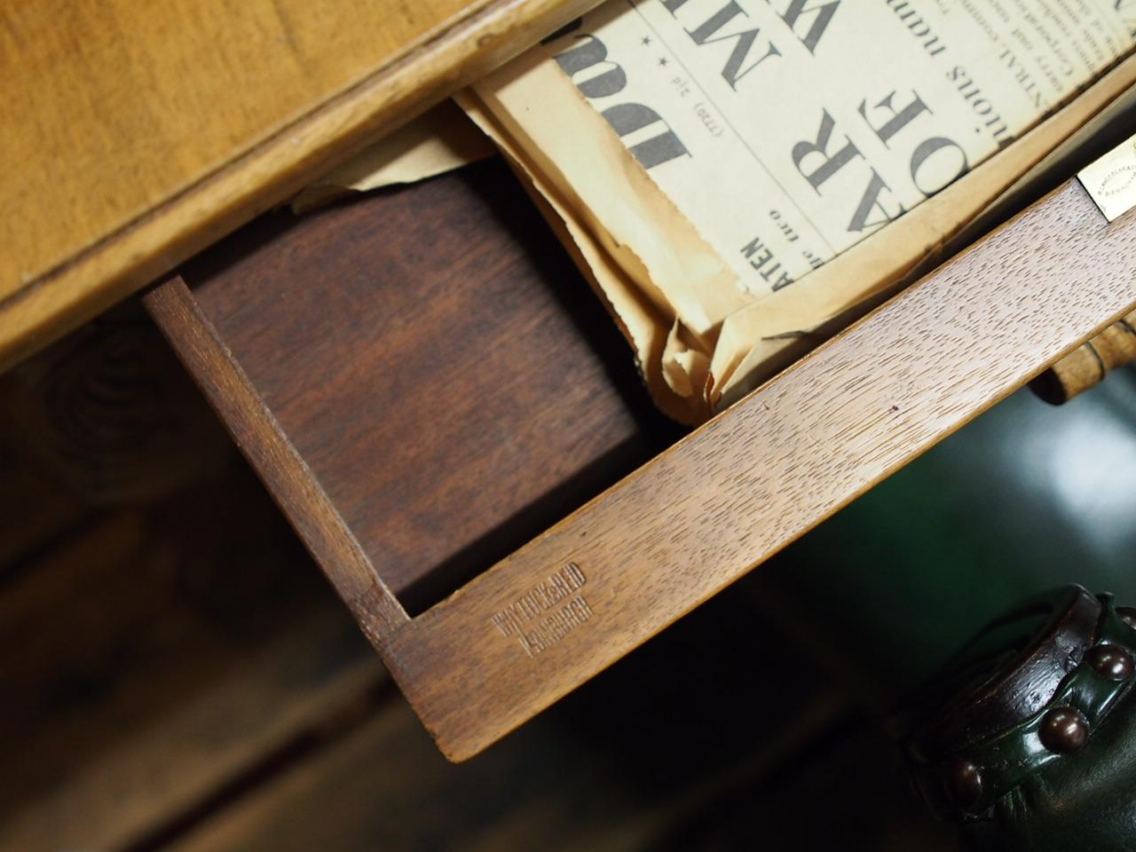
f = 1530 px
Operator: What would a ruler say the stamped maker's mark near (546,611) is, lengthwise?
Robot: Approx. 16 millimetres.
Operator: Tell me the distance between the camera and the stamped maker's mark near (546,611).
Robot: Approx. 252 millimetres.
